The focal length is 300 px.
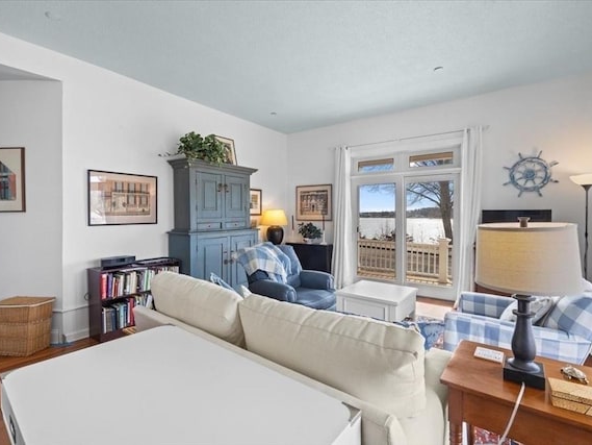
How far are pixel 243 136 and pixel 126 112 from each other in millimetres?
1851

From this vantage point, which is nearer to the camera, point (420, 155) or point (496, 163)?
point (496, 163)

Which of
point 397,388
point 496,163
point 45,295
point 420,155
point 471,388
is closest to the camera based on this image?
point 397,388

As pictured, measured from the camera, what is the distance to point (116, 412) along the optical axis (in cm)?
77

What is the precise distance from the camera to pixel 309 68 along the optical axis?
3.13 meters

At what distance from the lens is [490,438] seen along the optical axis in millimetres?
1687

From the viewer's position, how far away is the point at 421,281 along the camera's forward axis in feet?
14.8

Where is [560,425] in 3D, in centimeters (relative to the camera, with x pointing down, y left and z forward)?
(64, -84, 93)

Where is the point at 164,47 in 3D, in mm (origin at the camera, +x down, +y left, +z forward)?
(-1617, 1209, 2775)

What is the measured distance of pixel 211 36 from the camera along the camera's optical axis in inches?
102

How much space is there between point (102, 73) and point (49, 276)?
2.14 m

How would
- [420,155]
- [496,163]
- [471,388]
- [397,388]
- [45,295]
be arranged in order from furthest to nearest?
[420,155] > [496,163] > [45,295] > [471,388] > [397,388]

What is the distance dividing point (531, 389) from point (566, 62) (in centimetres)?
352

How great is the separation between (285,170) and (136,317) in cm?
438

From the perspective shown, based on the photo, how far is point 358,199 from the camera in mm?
5073

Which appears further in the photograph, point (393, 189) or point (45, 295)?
point (393, 189)

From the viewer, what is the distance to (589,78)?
320cm

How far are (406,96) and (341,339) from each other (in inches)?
149

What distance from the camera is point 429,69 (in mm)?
3128

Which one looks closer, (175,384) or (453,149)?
(175,384)

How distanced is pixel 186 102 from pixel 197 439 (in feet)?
13.6

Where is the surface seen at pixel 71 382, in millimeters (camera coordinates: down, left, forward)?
(479, 670, 902)

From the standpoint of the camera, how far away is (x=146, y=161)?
360 centimetres
